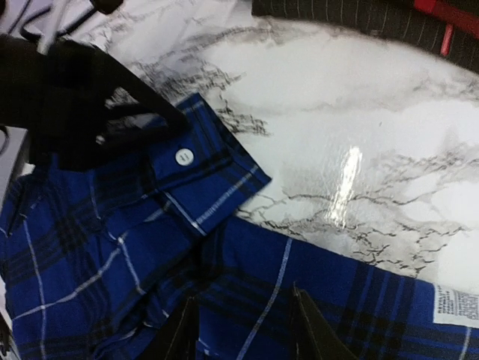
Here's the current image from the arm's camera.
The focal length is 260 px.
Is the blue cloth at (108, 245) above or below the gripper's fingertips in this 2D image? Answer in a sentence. In the 2D image, the blue cloth at (108, 245) is above the gripper's fingertips.
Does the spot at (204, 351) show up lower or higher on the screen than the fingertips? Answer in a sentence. In the shot, the spot at (204, 351) appears lower than the fingertips.
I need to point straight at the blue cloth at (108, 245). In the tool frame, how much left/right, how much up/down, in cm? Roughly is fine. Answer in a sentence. Go 9cm to the left and 3cm down.
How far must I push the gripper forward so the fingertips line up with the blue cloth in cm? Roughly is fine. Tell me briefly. 7cm more.
